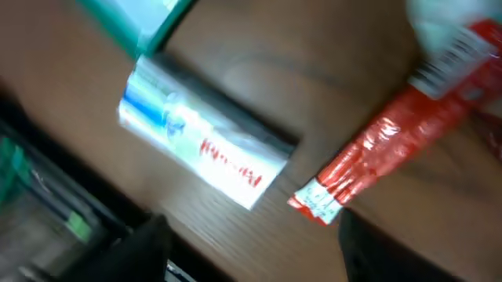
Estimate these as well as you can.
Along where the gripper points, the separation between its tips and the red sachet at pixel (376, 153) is 62mm.
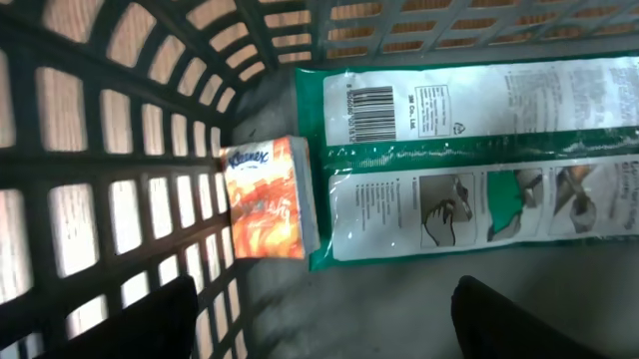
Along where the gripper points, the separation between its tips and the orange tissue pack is 101mm.
